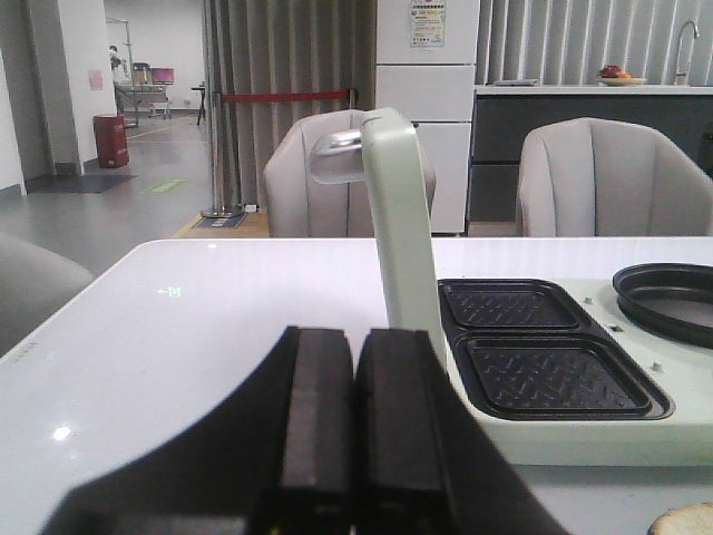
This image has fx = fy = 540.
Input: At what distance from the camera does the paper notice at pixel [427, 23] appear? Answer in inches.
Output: ~121.9 inches
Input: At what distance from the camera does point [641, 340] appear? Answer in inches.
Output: ~18.1 inches
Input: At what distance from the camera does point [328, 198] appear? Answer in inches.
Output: ~64.4 inches
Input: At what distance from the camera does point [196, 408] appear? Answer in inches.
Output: ~18.5 inches
